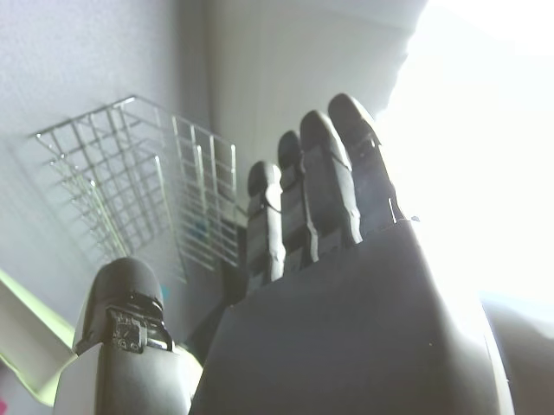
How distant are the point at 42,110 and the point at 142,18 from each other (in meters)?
0.141

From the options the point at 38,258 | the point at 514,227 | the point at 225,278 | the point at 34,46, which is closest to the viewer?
the point at 34,46

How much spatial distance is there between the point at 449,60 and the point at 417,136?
0.100 m

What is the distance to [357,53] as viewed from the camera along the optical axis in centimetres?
35.7

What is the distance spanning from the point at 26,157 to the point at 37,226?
0.084 meters

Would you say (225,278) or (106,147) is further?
(225,278)

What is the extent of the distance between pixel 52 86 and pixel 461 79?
43.9 cm

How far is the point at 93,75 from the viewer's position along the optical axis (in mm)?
283

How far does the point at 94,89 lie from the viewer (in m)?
0.291

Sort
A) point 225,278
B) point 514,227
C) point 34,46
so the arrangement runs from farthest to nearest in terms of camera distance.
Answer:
point 225,278 > point 514,227 > point 34,46

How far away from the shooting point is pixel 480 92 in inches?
13.37

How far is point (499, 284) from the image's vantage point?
1.770 feet

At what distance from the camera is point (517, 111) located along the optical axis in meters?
0.340

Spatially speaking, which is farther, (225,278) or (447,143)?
(225,278)

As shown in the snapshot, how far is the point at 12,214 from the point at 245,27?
35.1cm

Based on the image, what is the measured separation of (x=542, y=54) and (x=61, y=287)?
2.118ft

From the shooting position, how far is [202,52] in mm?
397

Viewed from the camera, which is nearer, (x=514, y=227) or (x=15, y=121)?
(x=15, y=121)

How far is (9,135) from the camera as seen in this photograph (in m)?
0.244

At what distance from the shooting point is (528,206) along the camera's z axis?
0.415 meters

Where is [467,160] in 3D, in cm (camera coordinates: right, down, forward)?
(24.7, -7.8, 39.7)

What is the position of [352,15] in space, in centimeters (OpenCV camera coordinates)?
(7.1, -23.9, 33.4)

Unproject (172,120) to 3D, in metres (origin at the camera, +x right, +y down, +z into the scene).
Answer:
(-0.171, -0.134, 0.398)
